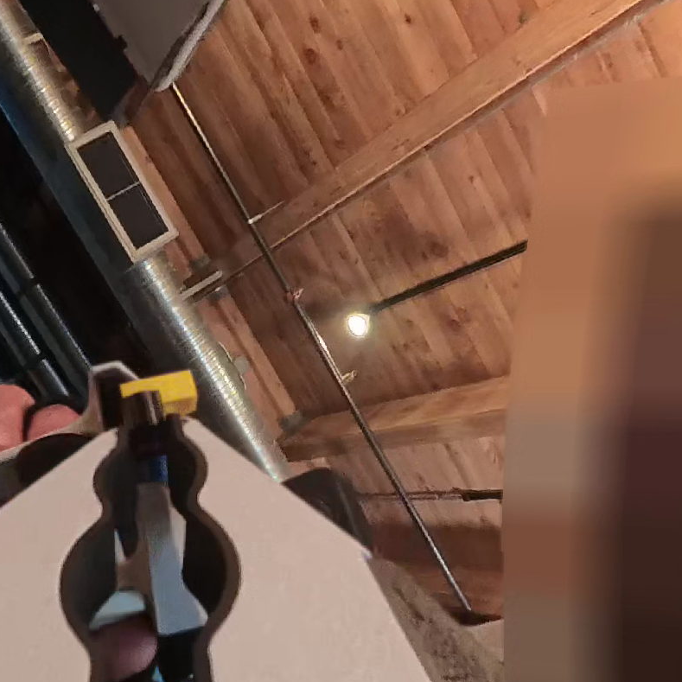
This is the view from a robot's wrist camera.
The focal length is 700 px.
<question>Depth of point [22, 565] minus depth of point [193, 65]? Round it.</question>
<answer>Roughly -4.0 meters.</answer>
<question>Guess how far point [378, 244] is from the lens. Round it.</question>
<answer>Roughly 3.9 meters.</answer>
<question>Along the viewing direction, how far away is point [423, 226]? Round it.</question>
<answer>Roughly 3.6 meters.</answer>
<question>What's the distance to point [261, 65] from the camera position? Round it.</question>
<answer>Roughly 3.8 meters.</answer>
